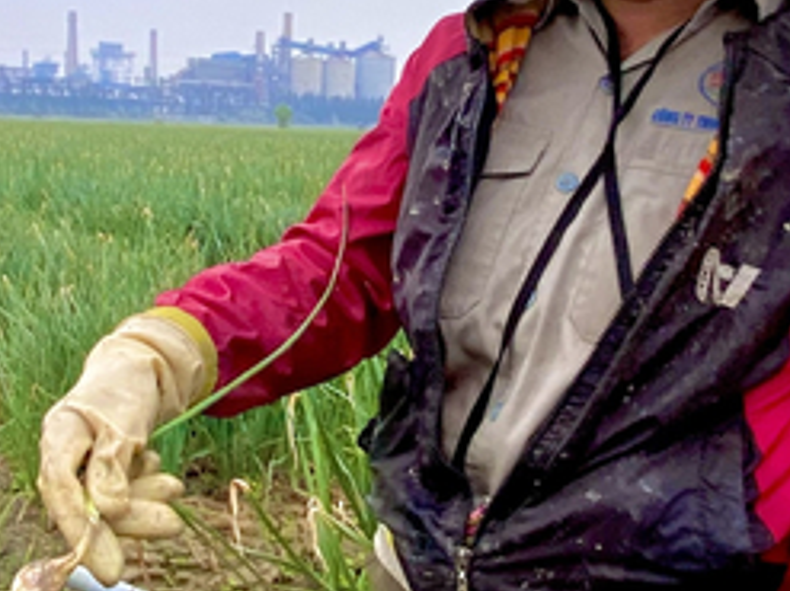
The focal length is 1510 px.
**Question:** check: width of the yellow glove at (x=119, y=436) < 7 centimetres? Yes or no?
**Answer:** No.

**Question:** the depth at the yellow glove at (x=119, y=436)?
**Answer:** The camera is 104.7 centimetres from the yellow glove at (x=119, y=436).

